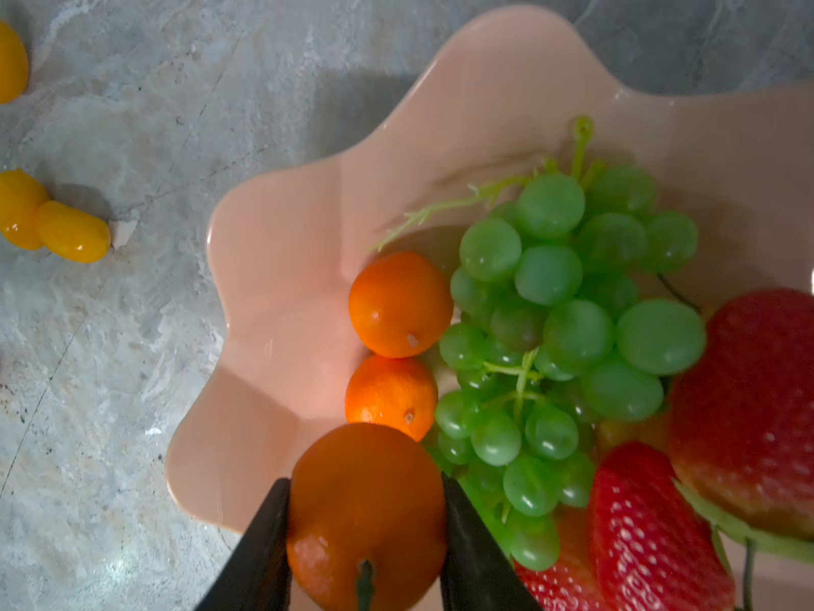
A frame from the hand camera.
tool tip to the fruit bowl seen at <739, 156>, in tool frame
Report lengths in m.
0.113 to the right, 0.079 up, 0.048 forward
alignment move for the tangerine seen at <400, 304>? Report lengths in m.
0.015 to the right, 0.029 up
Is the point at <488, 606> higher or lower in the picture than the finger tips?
lower
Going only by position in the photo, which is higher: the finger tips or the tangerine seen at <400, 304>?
the tangerine seen at <400, 304>
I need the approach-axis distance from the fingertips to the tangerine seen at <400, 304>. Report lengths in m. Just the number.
0.053
